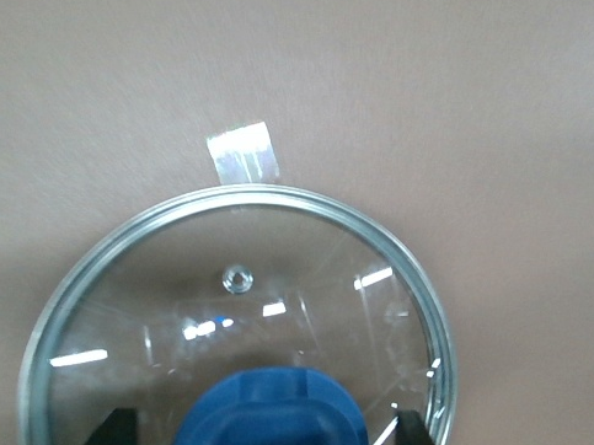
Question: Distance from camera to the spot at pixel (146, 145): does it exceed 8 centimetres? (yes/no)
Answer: yes

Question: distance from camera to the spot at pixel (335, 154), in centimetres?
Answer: 19.4 centimetres

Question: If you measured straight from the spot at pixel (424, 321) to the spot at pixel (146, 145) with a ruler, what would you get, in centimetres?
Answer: 13.3 centimetres

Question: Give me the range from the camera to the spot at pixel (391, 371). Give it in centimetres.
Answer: 20.0 centimetres

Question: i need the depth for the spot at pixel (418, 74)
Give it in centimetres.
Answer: 20.2 centimetres

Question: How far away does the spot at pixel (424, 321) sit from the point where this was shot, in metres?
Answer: 0.202 metres

